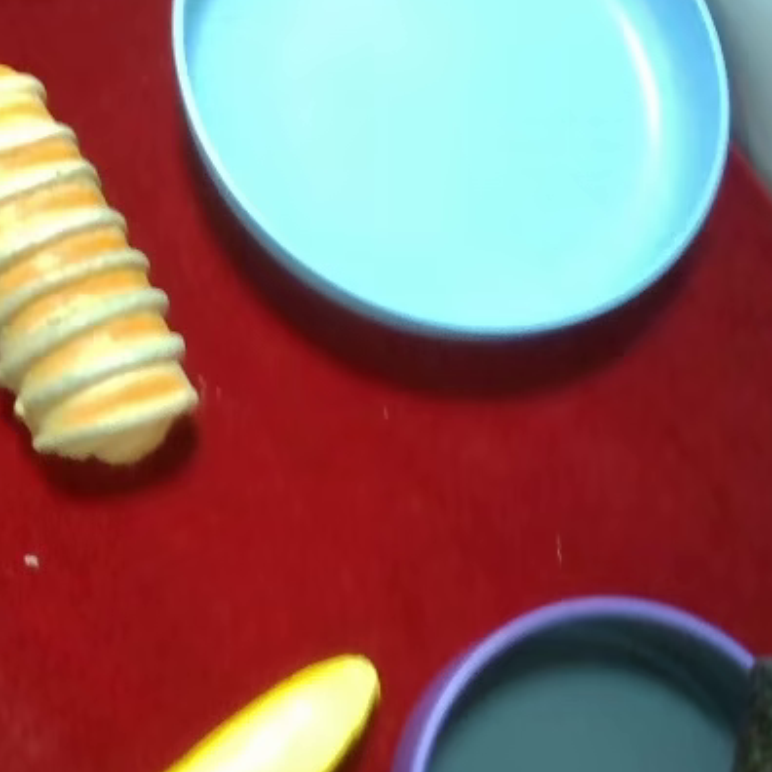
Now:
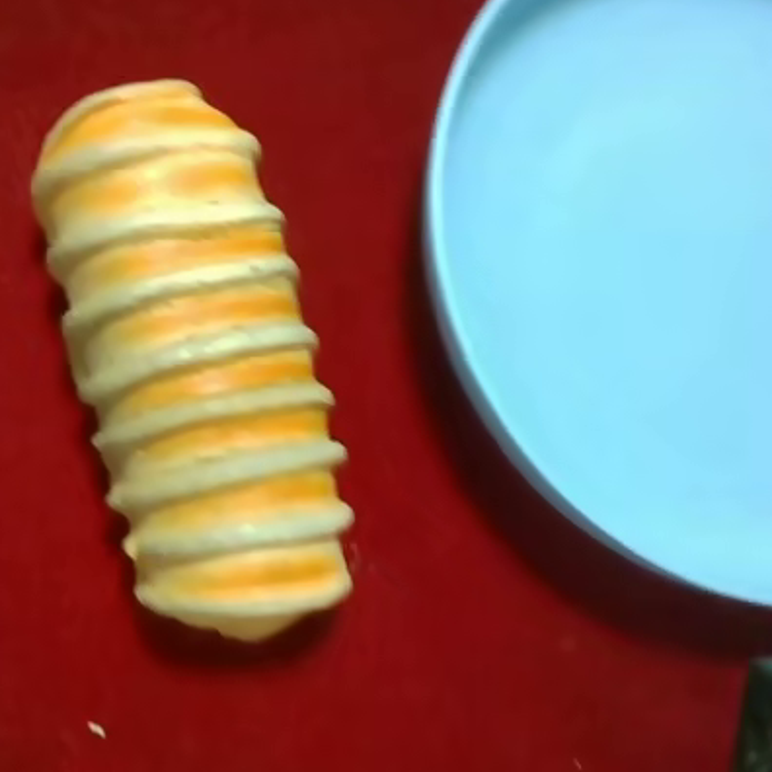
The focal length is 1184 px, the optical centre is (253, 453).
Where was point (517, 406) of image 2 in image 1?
[300, 243]
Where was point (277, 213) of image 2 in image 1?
[67, 131]
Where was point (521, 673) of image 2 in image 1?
[357, 445]
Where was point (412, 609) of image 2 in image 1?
[259, 416]
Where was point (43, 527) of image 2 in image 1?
out of view
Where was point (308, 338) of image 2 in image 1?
[115, 216]
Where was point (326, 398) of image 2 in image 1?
[141, 259]
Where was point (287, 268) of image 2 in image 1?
[84, 168]
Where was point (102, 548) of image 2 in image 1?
[0, 425]
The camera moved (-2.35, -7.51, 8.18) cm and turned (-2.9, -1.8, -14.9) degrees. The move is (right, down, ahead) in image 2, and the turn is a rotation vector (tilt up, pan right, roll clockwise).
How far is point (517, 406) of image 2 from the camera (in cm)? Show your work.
Match in image 1: (300, 243)
Lens distortion: small
With the camera's turn undone = (300, 243) rotated by (2.9, 1.8, 14.9) degrees = (398, 205)
Disparity in y = 205 - 406 = -201 px
Pixels from centre = 205 - 453 = -248 px
Depth = (focal length * move down - pixels from centre * move ahead) / disparity = (1184 * (-7.51) - (-248) * 8.18) / (-201) = (-8891.84 - (-2028.64)) / (-201) = -6863.2 / (-201) = 34.1 cm
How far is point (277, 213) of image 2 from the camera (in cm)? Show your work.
Match in image 1: (67, 131)
Lens distortion: small
With the camera's turn undone = (67, 131) rotated by (2.9, 1.8, 14.9) degrees = (200, 35)
Disparity in y = 35 - 213 = -178 px
Pixels from centre = 35 - 453 = -418 px
Depth = (focal length * move down - pixels from centre * move ahead) / disparity = (1184 * (-7.51) - (-418) * 8.18) / (-178) = (-8891.84 - (-3419.24)) / (-178) = -5472.6 / (-178) = 30.7 cm
